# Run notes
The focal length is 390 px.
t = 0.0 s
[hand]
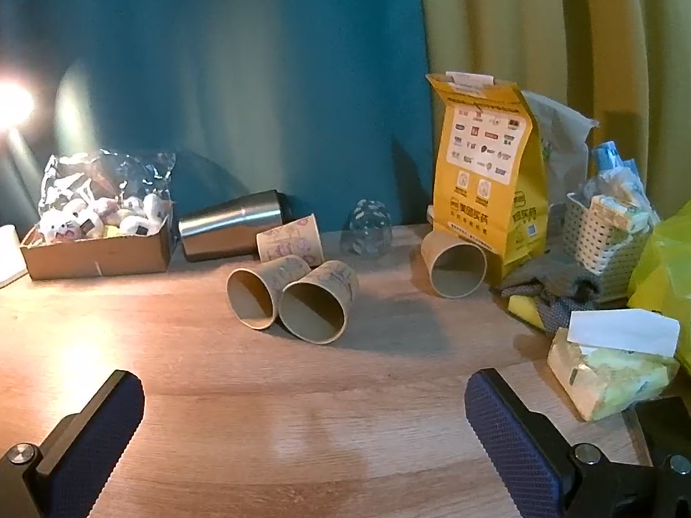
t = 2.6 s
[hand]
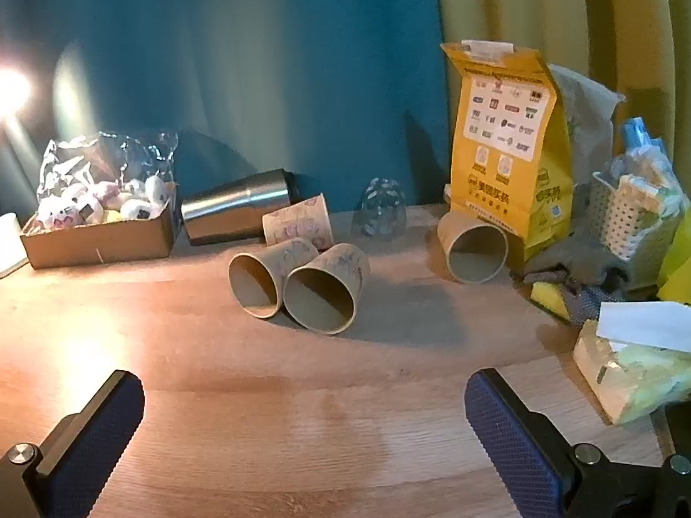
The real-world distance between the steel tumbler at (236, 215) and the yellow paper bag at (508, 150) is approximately thirty-six centimetres.
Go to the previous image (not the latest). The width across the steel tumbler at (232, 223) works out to eight centimetres.
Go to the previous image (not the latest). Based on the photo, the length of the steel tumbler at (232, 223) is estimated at sixteen centimetres.
